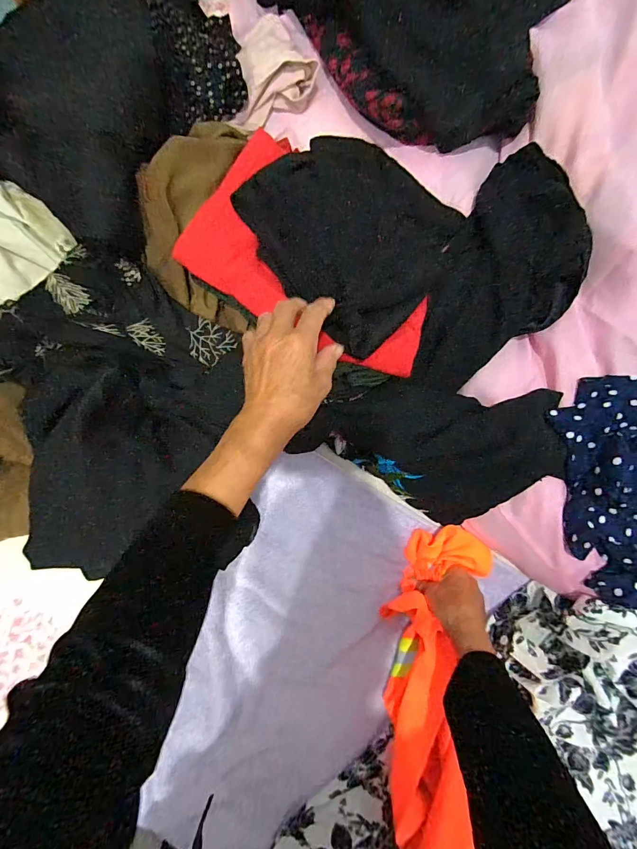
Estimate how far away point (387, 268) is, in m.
0.44
